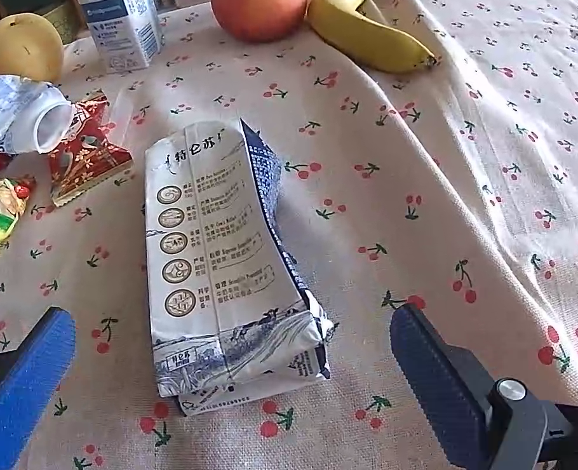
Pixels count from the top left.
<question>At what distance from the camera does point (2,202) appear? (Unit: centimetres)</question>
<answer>17.4 cm</answer>
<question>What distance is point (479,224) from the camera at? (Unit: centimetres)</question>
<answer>14.6 cm</answer>
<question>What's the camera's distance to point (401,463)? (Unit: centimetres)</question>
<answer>11.7 cm</answer>
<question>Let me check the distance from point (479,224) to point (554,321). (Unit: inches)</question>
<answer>2.0 in</answer>
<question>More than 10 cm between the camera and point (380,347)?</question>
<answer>yep</answer>
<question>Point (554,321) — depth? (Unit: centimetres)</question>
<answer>11.1 cm</answer>
